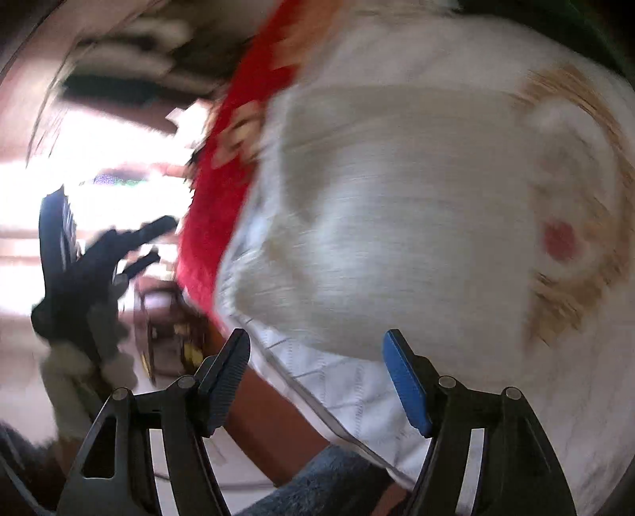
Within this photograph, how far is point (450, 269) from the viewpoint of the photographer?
0.185m

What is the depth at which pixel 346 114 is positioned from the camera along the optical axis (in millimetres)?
253

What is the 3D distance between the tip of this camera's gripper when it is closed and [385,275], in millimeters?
115

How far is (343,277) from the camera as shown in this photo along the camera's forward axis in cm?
24.1

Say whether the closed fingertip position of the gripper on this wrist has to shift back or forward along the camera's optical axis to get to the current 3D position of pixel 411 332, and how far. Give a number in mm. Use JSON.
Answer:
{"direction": "forward", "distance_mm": 72}

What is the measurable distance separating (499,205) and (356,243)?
0.470 feet

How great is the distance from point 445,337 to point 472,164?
15.7cm

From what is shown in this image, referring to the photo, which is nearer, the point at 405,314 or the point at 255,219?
the point at 405,314

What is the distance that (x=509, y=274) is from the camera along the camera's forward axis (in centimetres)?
15.3

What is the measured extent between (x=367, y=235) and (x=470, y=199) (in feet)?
0.346

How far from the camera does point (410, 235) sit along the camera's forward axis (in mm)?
207

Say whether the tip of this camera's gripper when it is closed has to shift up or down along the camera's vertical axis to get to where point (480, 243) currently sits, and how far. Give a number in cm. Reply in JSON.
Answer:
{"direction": "up", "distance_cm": 6.2}

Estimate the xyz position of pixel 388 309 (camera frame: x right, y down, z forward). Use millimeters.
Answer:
(68, 31, 214)

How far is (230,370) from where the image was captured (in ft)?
0.271

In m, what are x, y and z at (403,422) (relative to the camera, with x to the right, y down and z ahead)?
(0.098, 0.160, 0.216)

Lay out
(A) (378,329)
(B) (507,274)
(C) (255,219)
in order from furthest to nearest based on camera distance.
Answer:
(C) (255,219) → (A) (378,329) → (B) (507,274)

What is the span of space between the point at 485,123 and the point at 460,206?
0.094 meters

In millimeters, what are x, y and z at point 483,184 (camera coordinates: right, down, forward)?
(150, -79, 165)

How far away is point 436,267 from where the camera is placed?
0.629 ft

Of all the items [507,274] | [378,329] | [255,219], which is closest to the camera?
[507,274]

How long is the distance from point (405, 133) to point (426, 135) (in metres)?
0.023

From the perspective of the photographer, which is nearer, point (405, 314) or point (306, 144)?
point (405, 314)

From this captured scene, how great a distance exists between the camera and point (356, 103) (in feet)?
0.801

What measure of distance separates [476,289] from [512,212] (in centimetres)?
7.5

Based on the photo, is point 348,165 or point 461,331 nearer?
point 461,331

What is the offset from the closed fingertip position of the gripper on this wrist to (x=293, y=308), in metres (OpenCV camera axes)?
(-0.022, 0.001, 0.141)

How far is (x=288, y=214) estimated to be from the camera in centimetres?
29.5
